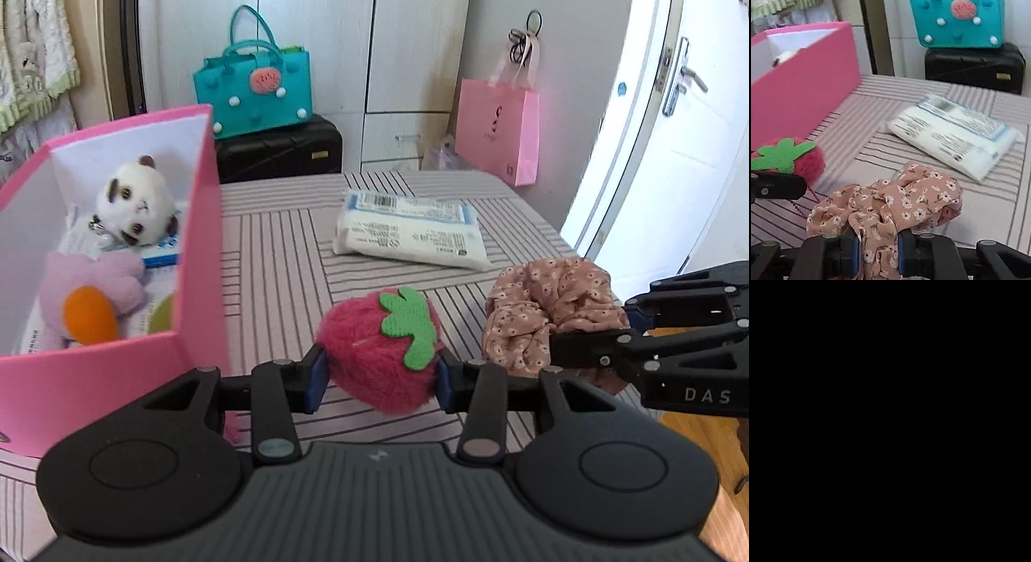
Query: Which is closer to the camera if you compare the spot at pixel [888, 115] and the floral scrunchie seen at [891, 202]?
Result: the floral scrunchie seen at [891, 202]
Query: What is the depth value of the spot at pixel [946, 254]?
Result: 8.8 centimetres
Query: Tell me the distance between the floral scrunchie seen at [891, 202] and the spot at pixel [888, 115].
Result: 23.8 centimetres
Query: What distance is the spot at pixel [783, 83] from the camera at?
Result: 28.6 centimetres
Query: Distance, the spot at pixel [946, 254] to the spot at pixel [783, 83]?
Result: 26.2 centimetres
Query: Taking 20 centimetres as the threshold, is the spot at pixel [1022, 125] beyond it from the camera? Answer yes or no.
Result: yes
